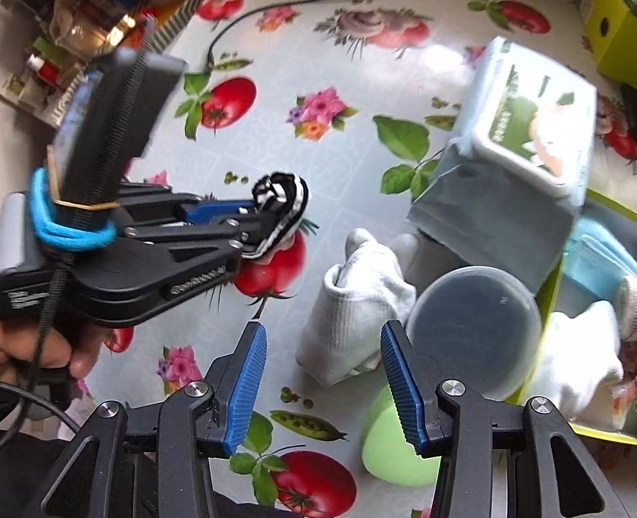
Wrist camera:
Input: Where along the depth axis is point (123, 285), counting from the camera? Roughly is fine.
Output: 9 cm
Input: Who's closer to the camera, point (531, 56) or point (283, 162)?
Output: point (531, 56)
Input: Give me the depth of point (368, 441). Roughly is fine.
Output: 13 cm
